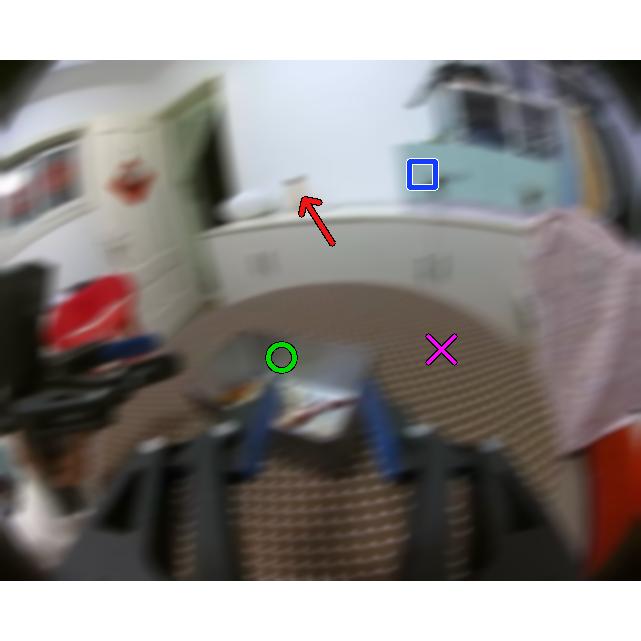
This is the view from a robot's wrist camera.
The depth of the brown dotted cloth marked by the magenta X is 28.4 centimetres.
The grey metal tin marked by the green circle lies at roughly 25.4 centimetres from the camera.
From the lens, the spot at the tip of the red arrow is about 137.7 centimetres away.
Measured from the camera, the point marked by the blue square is 76.6 centimetres away.
